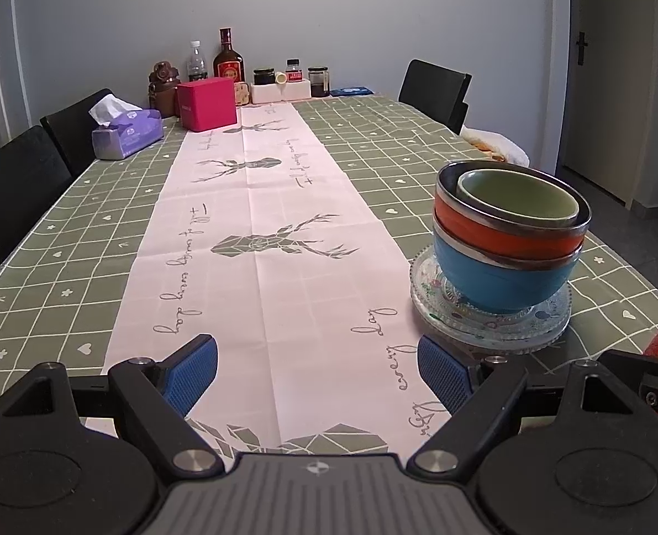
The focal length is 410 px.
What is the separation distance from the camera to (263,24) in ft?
3.80

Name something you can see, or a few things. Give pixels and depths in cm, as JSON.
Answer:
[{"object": "small green bowl", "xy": [516, 196], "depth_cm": 31.7}, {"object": "orange bowl", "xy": [503, 232], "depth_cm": 25.3}, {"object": "blue bowl", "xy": [498, 279], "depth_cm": 27.2}, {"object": "tissue box", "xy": [127, 136], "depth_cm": 78.2}, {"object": "pink box", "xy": [207, 102], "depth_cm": 91.0}]

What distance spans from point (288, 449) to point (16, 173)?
683mm

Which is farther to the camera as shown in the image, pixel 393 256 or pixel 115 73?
pixel 115 73

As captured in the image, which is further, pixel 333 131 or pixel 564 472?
pixel 333 131

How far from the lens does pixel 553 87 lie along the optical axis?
4.717 ft

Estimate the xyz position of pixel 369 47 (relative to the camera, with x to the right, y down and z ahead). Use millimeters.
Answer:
(143, -749, 1264)

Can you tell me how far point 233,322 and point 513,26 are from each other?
158.5cm

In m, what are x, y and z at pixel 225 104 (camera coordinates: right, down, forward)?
(-0.255, -0.401, 0.944)

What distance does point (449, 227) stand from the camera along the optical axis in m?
0.29

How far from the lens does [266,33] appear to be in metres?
1.18

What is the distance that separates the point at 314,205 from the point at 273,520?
1.662ft

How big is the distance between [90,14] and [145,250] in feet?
3.69

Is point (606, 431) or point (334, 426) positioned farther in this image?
point (334, 426)

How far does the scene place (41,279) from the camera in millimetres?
403

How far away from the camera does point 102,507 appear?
0.05m

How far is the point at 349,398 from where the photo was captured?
277 millimetres

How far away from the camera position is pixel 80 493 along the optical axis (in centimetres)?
4.7
